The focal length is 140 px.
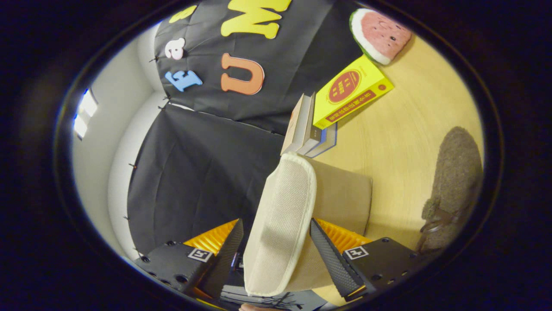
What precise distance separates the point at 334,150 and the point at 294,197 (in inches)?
12.14

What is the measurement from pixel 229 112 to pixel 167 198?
1019 millimetres

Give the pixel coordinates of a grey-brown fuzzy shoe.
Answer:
(457, 181)

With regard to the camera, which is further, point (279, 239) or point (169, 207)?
point (169, 207)

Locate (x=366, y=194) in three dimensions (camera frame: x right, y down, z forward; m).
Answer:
(0.142, 0.069, 0.190)

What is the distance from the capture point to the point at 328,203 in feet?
0.486

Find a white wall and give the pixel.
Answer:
(112,121)

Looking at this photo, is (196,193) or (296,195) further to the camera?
(196,193)

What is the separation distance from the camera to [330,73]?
1.686 feet

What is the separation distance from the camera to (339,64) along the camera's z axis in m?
0.447

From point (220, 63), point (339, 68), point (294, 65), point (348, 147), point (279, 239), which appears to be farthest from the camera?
point (220, 63)

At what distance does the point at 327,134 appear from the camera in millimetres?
394

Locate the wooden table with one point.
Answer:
(414,129)

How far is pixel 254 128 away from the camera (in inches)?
41.84

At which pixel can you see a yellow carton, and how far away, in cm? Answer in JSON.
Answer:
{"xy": [351, 90], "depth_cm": 26.8}

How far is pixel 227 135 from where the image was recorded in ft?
3.458

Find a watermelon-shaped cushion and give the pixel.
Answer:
(379, 35)

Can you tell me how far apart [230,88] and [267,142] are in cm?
54.1

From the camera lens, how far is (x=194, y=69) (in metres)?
0.643

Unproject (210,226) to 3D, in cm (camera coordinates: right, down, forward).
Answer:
(-56.4, 63.6, 88.4)

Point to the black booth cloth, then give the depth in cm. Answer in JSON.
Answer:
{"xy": [198, 172], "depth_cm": 99.1}

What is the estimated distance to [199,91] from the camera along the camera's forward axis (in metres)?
0.862

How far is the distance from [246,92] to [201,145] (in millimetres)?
631
